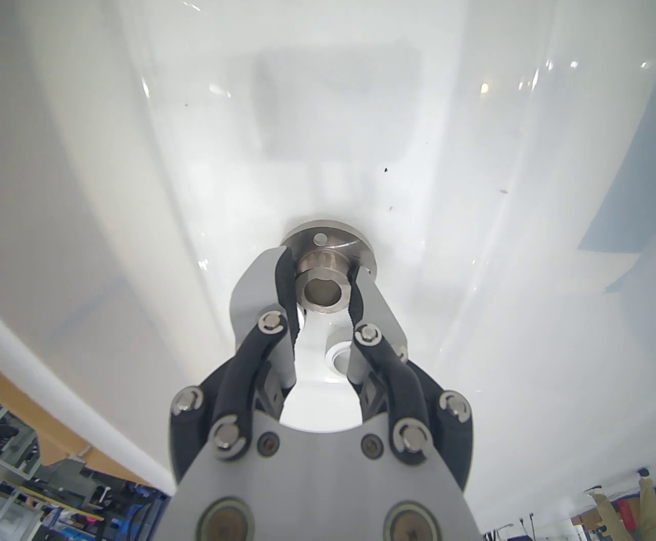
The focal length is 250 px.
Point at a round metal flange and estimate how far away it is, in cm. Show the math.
Location: (326, 248)
Edges: (319, 220), (344, 308)
Span in the image = √((344 - 319)² + (308 - 220)²) = 91 px
True span ≈ 4.9 cm
Depth = focal length × true span / span in the image = 250 × 4.9 / 91 = 13.5 cm
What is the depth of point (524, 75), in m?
0.088
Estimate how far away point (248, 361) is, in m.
0.078
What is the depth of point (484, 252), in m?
0.134
